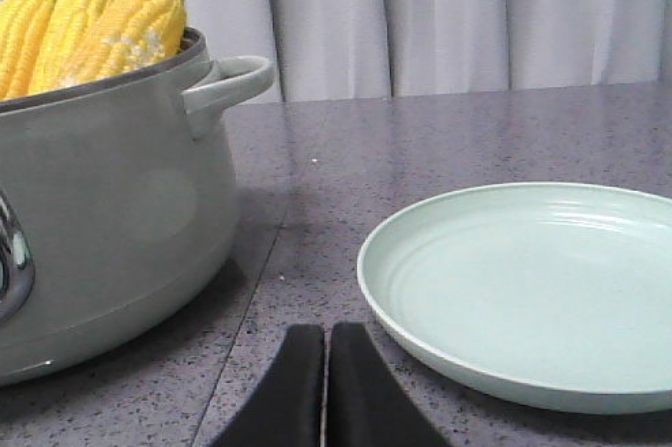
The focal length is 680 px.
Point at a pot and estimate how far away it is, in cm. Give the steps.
Location: (71, 241)
Edges: (40, 96), (118, 345)
Size in pixels = sqrt((118 - 40)^2 + (345 - 96)^2) = 261 px
True size ≈ 11.8 cm
Distance = focal length * true size / size in pixels = 680 * 11.8 / 261 = 30.7 cm
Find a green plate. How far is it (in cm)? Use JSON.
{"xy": [567, 288], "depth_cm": 34.6}
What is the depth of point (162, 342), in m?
0.34
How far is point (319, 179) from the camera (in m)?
0.54
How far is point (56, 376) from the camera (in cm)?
32.5
